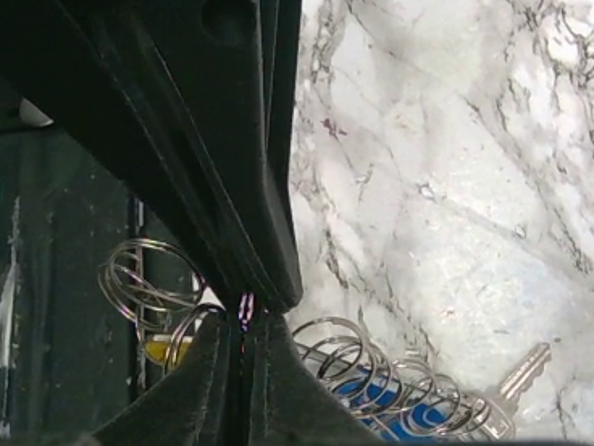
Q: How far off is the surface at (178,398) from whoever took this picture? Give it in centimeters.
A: 9.0 centimeters
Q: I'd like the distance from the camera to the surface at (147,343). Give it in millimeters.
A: 293 millimeters
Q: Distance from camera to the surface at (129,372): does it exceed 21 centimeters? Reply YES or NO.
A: YES
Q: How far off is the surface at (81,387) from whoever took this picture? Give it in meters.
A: 0.288 meters
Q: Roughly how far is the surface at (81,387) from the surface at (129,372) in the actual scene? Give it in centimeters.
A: 2.4 centimeters
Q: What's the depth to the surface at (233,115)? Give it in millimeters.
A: 107 millimeters
